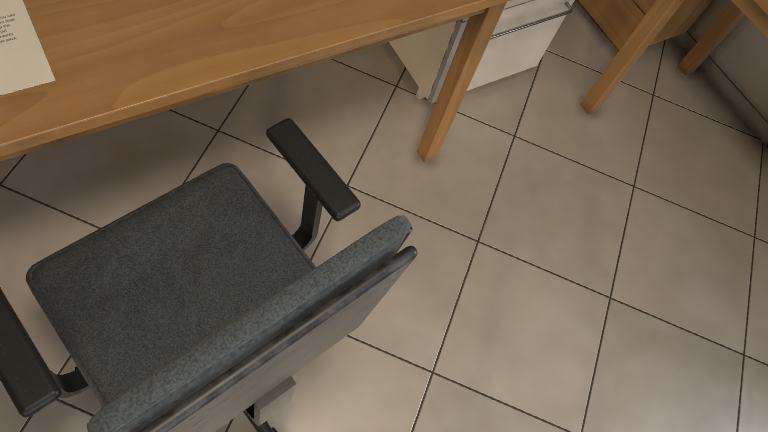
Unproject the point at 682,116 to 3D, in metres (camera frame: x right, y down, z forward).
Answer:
(1.084, -0.361, 2.290)

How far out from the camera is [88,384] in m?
1.133

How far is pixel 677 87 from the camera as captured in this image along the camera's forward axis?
2353 millimetres

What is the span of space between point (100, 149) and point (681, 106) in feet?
6.515

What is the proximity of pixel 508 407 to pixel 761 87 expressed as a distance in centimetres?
149.5

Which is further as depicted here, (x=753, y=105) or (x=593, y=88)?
(x=753, y=105)

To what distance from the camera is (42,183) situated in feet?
5.774

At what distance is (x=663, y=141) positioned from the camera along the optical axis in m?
2.220

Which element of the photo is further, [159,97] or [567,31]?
[567,31]

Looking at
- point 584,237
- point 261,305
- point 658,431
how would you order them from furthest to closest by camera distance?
point 584,237 → point 658,431 → point 261,305

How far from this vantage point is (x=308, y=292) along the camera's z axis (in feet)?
2.370

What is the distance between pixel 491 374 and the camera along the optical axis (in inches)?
68.05

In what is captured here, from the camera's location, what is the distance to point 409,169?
6.519ft

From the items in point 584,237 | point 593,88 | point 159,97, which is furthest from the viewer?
point 593,88

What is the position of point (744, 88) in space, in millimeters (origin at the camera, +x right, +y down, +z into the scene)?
(1310, -463, 2292)

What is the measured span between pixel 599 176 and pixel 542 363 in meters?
0.695

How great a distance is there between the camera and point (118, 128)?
6.163 ft

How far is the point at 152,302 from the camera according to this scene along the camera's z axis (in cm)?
119.6

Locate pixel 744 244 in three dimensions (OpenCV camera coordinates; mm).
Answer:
(1186, 94, 2075)

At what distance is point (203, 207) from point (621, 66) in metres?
1.400

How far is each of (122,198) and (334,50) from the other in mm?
897

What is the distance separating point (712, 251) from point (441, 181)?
0.911 meters
